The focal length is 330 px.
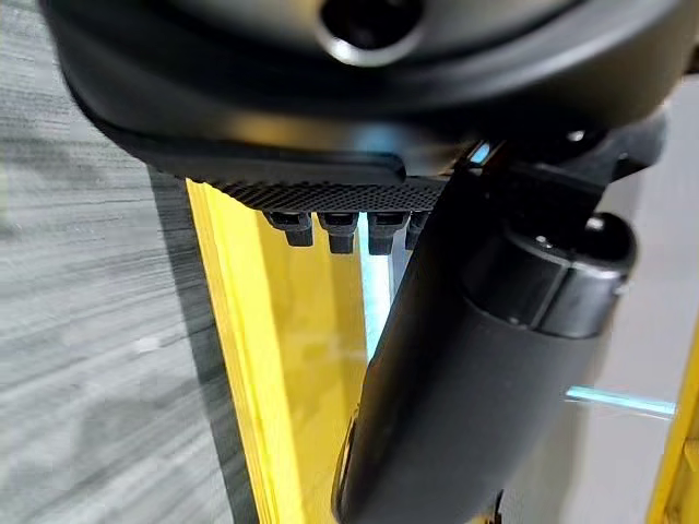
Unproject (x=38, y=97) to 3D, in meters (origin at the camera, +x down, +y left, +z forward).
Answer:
(-0.267, 0.490, 0.484)

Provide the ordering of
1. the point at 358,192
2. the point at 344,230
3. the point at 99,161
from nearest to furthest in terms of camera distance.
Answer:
1. the point at 358,192
2. the point at 344,230
3. the point at 99,161

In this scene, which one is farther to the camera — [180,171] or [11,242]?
[11,242]

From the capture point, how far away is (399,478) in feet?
0.252

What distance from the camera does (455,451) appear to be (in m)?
0.070

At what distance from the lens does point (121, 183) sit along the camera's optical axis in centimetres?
59.7

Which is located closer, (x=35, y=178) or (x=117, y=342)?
(x=35, y=178)

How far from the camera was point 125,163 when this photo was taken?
59.6cm

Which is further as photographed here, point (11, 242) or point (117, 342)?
point (117, 342)

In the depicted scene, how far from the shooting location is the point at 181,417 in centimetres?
73.5

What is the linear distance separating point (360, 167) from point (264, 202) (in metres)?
0.041

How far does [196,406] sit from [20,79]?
666 mm

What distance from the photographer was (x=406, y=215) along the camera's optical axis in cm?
13.5

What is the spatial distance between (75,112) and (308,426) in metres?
0.754

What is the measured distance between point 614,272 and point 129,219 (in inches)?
29.30

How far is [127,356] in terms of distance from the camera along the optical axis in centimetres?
63.1

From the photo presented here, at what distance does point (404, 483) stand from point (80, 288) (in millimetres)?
691

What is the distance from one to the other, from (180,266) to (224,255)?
20.6cm

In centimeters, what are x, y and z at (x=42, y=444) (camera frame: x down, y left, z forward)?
(27.4, 53.0, 53.1)

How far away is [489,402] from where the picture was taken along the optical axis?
6.3 centimetres

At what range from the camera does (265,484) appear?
70.0 cm

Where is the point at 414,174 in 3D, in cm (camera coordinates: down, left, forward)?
(-2.1, -1.0, 6.7)

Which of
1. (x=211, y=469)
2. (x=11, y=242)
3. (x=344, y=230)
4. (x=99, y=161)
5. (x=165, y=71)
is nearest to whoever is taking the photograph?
(x=165, y=71)
